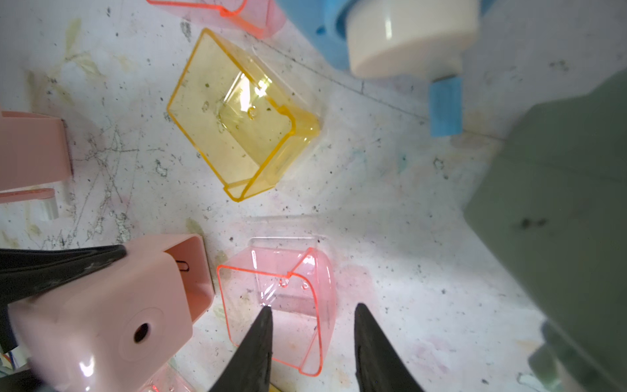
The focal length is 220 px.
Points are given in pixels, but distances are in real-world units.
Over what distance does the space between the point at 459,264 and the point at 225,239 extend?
142mm

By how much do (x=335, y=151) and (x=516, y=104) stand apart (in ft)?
0.25

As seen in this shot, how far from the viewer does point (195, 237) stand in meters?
0.16

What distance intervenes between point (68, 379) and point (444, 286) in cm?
18.0

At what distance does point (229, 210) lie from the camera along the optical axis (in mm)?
150

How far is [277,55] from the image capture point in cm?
11.6

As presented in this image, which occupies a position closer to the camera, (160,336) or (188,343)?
(160,336)

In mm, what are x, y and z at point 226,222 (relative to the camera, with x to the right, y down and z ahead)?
(-61, 17, 154)

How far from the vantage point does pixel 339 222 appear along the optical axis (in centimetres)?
12.7

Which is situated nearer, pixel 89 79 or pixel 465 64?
pixel 465 64

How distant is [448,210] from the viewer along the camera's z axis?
0.11 meters

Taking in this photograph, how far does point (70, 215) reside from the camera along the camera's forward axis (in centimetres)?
21.4

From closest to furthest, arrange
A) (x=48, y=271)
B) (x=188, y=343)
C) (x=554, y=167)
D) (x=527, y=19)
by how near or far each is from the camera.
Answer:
1. (x=554, y=167)
2. (x=527, y=19)
3. (x=48, y=271)
4. (x=188, y=343)

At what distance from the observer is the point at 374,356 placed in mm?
69

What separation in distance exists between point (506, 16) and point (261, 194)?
136mm

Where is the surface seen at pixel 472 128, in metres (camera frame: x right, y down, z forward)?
(0.069, -0.028, 0.097)

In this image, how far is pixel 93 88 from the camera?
165 millimetres

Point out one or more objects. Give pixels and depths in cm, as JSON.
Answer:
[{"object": "tray", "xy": [294, 327], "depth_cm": 15.6}]
